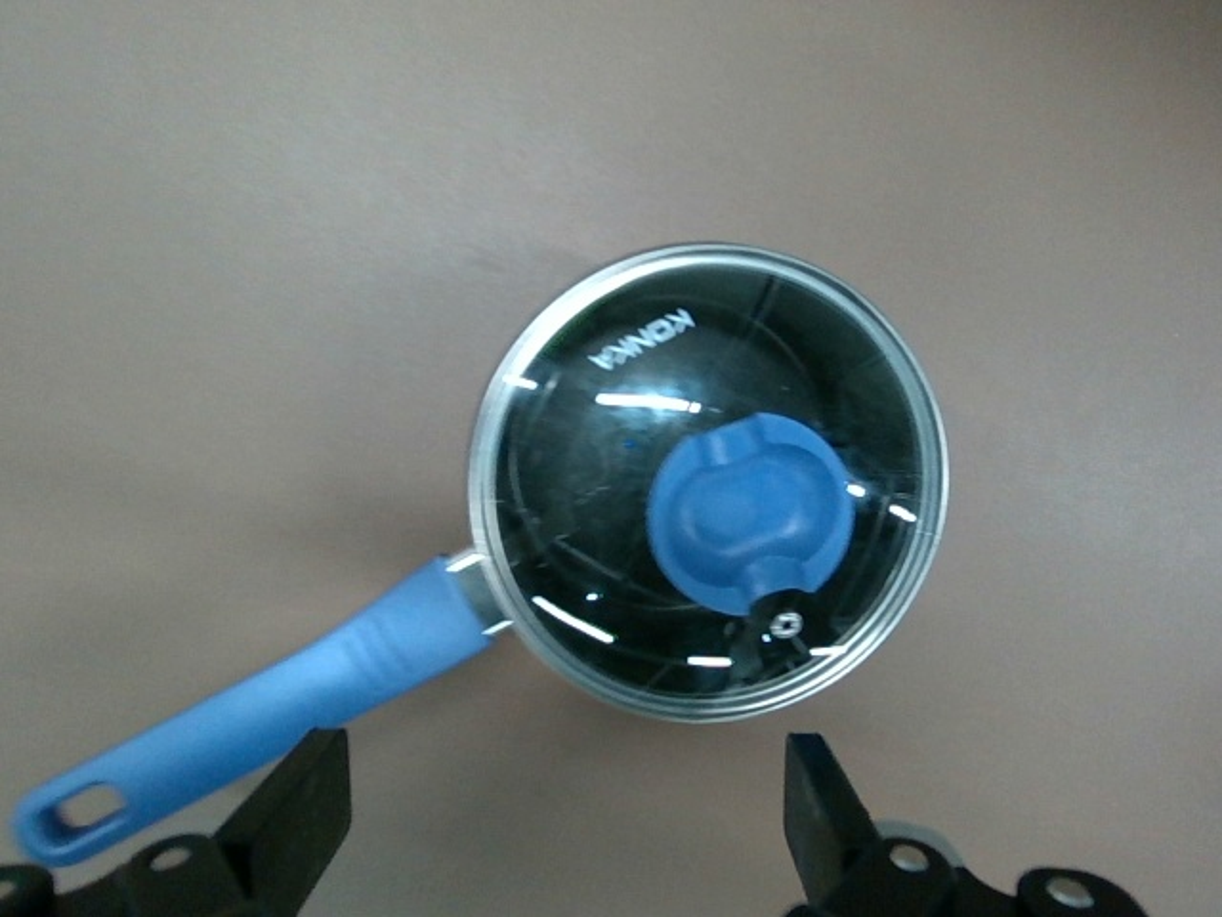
Operator: Determine the vector, in inches, from the camera's origin to the blue knob, with components along x right, y up, z backward.
Robot: (1.5, -0.6, -8.4)
Operator: Can you work out the 3D position of the lid relative to the camera? Please use x right, y up, z backward and give the numbers in inches.
Robot: (1.0, 0.2, -8.3)
